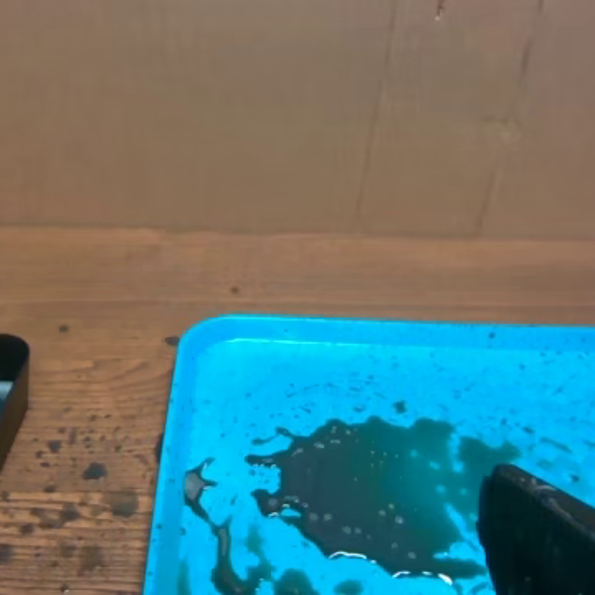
Q1. In image terms, is the tray located at (314,399) left of the end effector?
A1. no

Q2. Tell me how much farther the gripper must advance to line up with the tray located at (314,399). Roughly is fine. Spell it out.
A2. twenty-two centimetres

